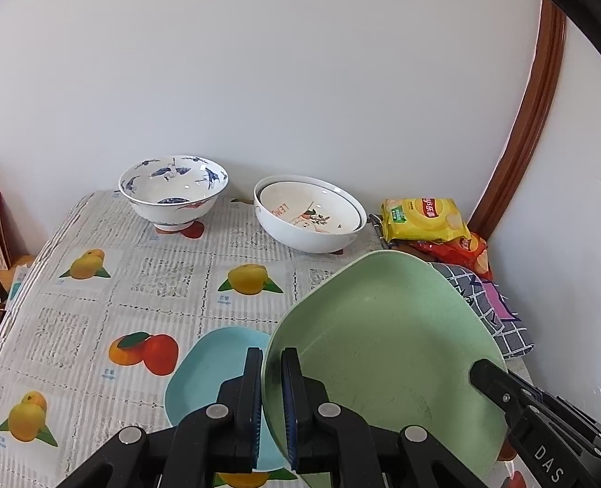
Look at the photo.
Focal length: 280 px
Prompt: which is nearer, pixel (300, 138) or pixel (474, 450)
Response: Pixel (474, 450)

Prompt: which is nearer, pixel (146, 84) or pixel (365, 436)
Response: Pixel (365, 436)

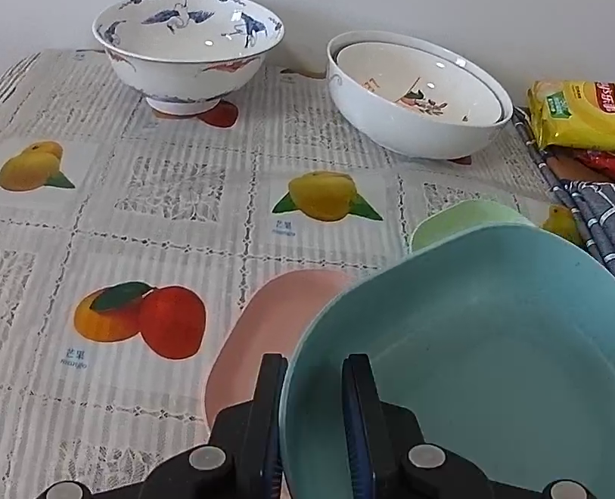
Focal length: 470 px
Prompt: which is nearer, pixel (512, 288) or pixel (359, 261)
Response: Pixel (512, 288)

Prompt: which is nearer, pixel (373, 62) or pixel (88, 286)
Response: Pixel (88, 286)

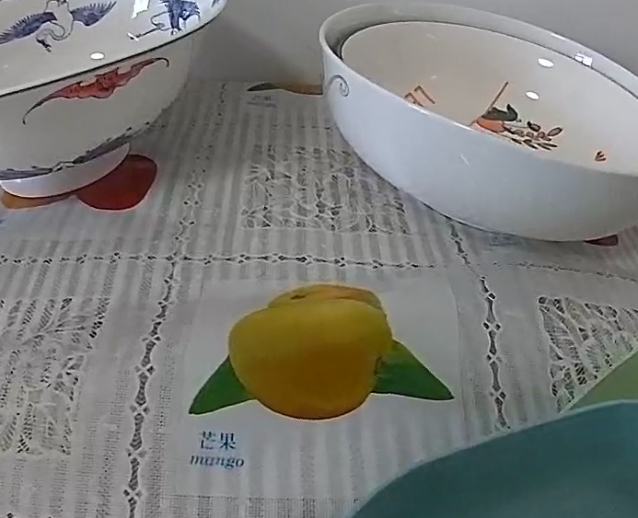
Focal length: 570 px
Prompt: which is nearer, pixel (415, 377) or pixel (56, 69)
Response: Pixel (415, 377)

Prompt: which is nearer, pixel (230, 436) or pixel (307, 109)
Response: Pixel (230, 436)

